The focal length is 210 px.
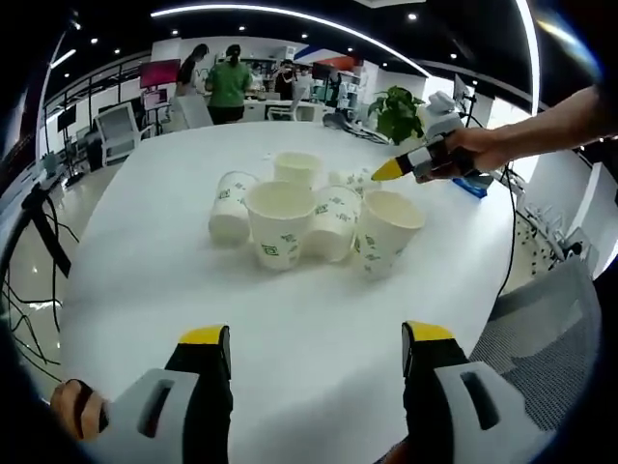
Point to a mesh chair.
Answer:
(541,319)

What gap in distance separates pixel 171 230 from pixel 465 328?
43.6cm

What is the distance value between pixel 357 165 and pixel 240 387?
57.6 cm

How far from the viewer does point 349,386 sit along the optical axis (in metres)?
0.14

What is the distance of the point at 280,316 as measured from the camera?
0.19 meters

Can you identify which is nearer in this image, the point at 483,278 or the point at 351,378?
the point at 351,378

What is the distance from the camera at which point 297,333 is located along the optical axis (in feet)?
0.58

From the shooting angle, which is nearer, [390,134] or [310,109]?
[390,134]

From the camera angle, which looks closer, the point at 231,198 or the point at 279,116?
the point at 231,198

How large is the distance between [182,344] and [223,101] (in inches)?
90.41

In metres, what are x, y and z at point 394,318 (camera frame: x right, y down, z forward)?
(0.088, 0.097, 0.199)

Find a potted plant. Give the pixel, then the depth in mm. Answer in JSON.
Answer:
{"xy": [398, 116], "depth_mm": 676}

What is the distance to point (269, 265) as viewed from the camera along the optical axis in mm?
225

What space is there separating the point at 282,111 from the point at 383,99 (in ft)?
6.75

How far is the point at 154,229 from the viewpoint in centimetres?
24.5

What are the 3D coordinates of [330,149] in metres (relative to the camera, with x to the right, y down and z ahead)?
(0.056, -0.282, 0.661)

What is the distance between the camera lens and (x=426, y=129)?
0.28 meters

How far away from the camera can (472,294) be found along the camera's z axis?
23.3cm

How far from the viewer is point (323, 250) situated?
246 millimetres

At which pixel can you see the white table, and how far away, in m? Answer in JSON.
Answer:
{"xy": [145, 280], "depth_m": 0.177}
